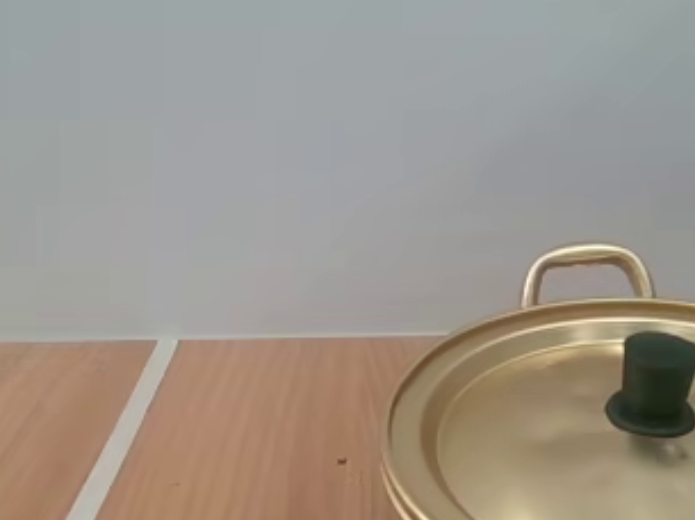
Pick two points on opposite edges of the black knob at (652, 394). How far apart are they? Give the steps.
True span ≈ 3.1 cm
Endpoints: (650, 436), (656, 334)
Apparent span = √((656 − 650)² + (436 − 334)²) = 102 px
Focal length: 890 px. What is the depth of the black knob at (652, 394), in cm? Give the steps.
Distance from the camera = focal length × true span ÷ apparent span = 890 × 3.1 ÷ 102 = 27.0 cm
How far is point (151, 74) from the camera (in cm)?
41.6
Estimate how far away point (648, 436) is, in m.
0.264
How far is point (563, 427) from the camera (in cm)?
27.2
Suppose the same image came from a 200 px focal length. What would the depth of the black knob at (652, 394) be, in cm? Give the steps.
Distance from the camera = focal length × true span ÷ apparent span = 200 × 3.1 ÷ 102 = 6.1 cm
